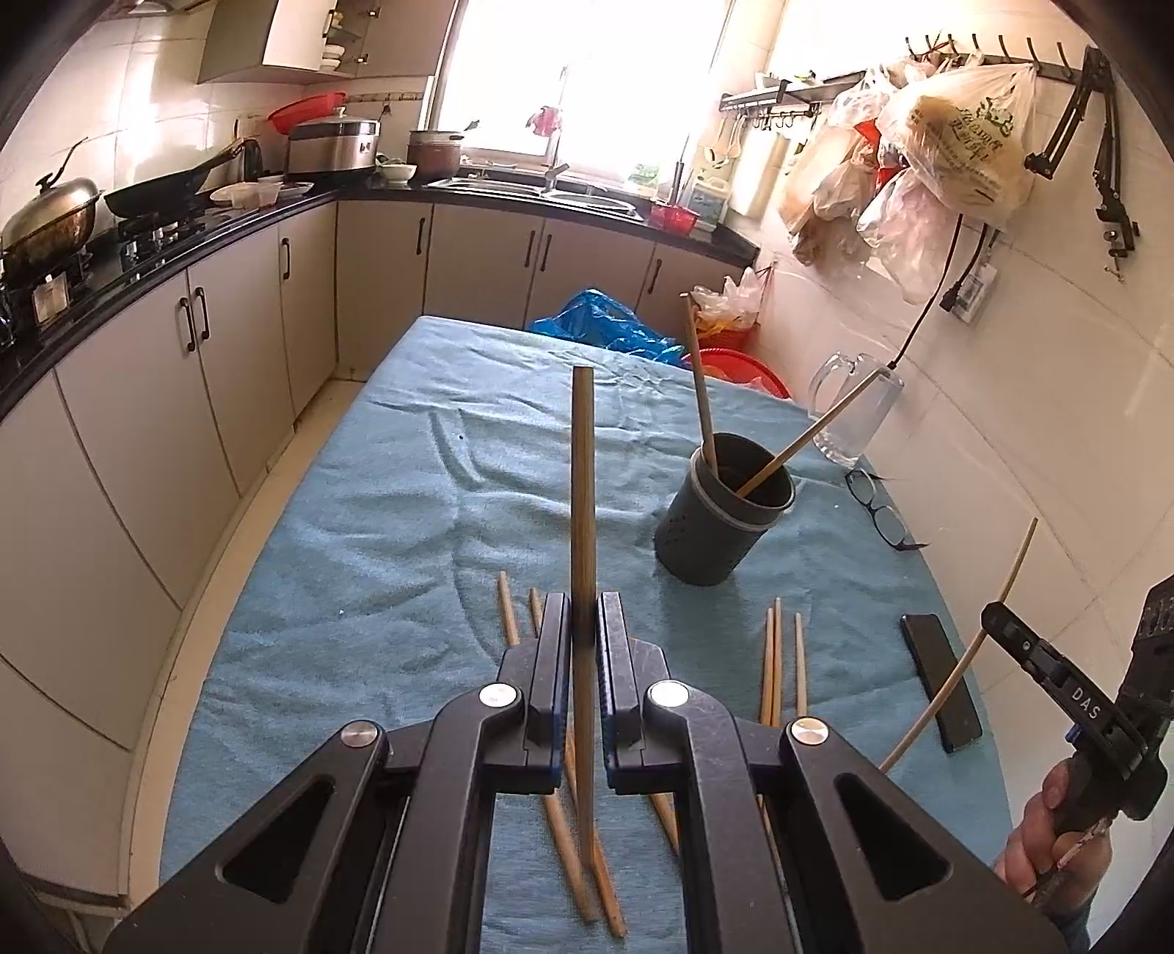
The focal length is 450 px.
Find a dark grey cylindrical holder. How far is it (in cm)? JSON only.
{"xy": [711, 528], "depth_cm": 31.3}
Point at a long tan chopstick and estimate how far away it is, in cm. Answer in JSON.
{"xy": [907, 740], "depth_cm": 26.7}
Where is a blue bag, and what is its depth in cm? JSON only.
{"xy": [593, 316], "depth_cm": 94.0}
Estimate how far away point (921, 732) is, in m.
0.275
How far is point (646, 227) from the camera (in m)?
1.267
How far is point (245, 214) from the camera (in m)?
0.759
